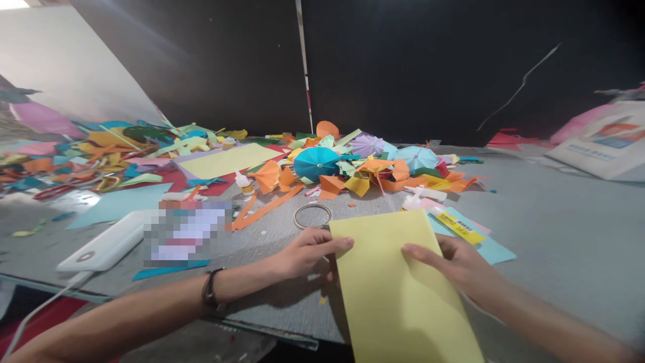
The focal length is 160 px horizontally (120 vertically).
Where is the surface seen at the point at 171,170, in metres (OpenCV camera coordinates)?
(-0.545, -0.042, 0.561)

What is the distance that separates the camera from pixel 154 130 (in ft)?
2.304

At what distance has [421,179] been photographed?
45.9 cm

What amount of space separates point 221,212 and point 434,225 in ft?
1.575

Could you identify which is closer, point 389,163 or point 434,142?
point 389,163

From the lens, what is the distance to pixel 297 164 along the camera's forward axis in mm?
457

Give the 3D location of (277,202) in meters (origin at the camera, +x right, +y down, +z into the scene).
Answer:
(-0.137, 0.078, 0.419)

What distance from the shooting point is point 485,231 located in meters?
0.348

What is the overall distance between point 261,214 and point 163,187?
349mm

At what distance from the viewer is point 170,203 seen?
1.361 ft

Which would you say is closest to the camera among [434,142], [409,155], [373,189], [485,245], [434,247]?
[434,247]

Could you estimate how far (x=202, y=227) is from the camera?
0.342 meters

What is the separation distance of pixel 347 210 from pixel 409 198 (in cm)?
14.3

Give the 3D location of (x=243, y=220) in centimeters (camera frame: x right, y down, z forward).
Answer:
(-19.5, 12.3, 36.6)

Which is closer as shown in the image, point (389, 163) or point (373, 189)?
point (389, 163)

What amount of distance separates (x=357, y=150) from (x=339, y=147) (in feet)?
0.240

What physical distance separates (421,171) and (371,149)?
0.183m

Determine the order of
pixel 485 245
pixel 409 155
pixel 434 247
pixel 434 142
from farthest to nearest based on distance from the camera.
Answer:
pixel 434 142 → pixel 409 155 → pixel 485 245 → pixel 434 247

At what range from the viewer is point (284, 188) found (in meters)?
0.444

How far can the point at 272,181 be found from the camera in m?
0.404

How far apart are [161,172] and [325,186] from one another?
0.569 m

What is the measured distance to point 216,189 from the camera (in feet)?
1.539

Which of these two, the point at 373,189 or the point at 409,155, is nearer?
the point at 373,189
